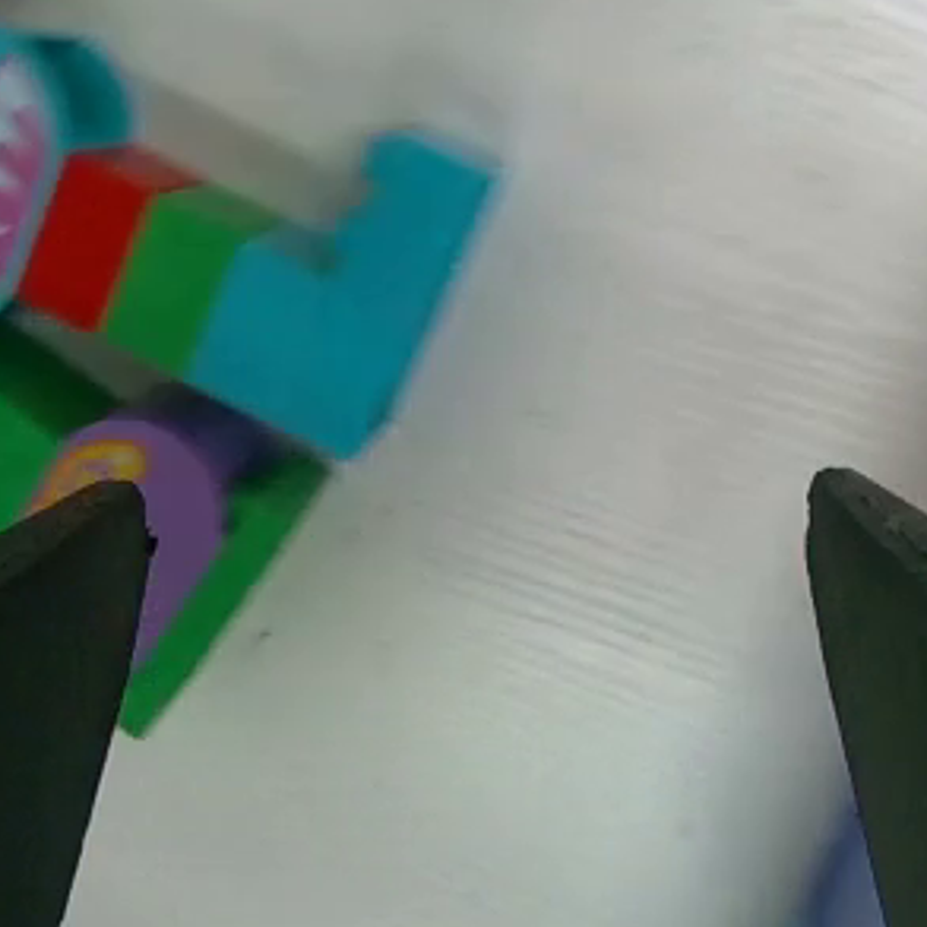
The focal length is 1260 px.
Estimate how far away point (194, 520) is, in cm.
25.3
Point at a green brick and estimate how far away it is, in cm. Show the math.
Pixel: (191, 229)
Opposite edges: (135, 240), (215, 292)
Span in the image = sqrt((215 - 135)**2 + (292 - 240)**2) = 95 px
Actual span ~ 1.9 cm
Distance from the camera = focal length * actual span / span in the image = 1260 * 1.9 / 95 = 25.2 cm
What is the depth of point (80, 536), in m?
0.127
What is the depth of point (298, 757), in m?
0.297
